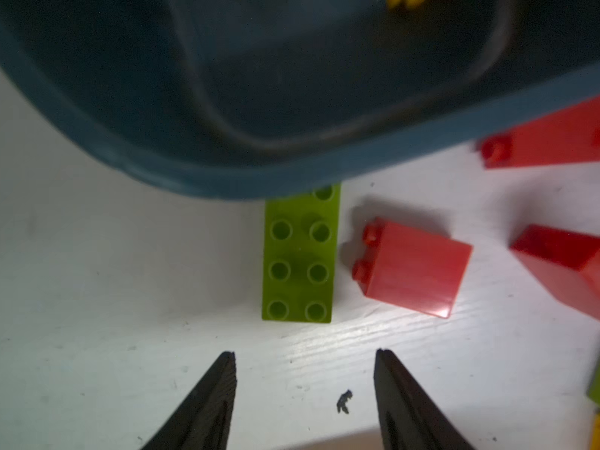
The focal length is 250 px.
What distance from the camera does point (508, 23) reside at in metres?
0.096

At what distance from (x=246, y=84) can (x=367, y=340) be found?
0.123 metres

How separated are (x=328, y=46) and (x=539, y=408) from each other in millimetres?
196

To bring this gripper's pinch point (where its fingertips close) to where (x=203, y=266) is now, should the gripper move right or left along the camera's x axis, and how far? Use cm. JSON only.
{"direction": "left", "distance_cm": 4.8}

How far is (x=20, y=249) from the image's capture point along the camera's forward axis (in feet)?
0.390

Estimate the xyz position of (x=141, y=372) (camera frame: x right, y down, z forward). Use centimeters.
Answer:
(-7.7, 6.8, 12.8)

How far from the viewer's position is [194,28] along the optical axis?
101mm

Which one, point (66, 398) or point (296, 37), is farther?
point (66, 398)

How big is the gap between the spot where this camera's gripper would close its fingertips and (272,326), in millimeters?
32

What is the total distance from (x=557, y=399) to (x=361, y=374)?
0.105 m

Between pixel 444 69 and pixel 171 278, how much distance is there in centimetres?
14.7

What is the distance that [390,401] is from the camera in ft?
0.268

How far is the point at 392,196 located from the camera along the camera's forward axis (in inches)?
4.47

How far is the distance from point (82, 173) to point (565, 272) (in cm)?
20.3

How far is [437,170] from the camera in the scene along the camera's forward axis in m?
0.111

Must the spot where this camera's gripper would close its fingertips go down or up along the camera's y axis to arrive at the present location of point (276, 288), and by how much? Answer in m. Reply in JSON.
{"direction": "up", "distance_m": 0.024}

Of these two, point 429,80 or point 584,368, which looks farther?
point 584,368

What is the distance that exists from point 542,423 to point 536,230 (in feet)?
0.329

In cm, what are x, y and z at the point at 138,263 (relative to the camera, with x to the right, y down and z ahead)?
(-7.4, 1.7, 11.9)

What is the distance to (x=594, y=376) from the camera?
12.5 centimetres

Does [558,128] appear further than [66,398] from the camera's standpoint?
No

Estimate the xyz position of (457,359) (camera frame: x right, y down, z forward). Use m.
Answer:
(0.079, 0.063, 0.124)

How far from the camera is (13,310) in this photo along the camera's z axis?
0.405 feet

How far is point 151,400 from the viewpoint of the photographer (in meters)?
0.130

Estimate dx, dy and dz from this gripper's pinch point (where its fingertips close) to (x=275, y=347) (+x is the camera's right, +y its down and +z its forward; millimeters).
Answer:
(-16, 7, 29)
